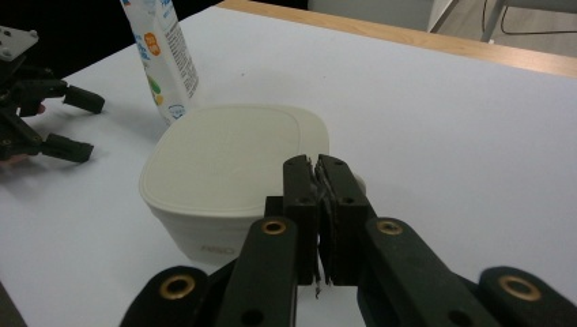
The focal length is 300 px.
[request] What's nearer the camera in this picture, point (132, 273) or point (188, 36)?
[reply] point (132, 273)
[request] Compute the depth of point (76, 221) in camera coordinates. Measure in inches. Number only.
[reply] 10.5
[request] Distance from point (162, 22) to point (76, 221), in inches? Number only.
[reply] 7.5
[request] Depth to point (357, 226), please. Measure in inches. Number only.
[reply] 3.0
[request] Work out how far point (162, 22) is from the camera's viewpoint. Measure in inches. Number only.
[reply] 9.4
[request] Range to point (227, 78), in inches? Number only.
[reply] 16.1
